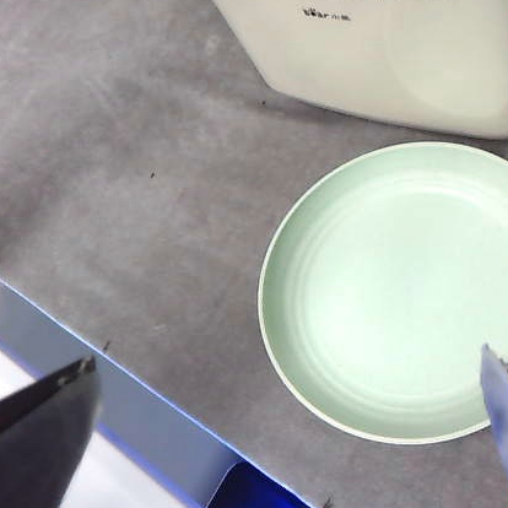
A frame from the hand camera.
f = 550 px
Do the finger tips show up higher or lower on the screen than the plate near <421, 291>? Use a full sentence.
In the image, the finger tips appear lower than the plate near <421, 291>.

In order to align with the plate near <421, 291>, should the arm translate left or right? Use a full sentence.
With respect to the fingers, the plate near <421, 291> is located on the right.

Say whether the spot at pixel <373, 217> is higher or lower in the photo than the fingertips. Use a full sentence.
The spot at pixel <373, 217> is higher in the photo.

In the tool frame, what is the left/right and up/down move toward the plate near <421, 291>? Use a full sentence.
The gripper should go 8.4 cm to the right and 7.6 cm down.

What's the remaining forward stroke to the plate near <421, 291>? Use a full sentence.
The axial distance from the jaws to the plate near <421, 291> is 21.8 cm.

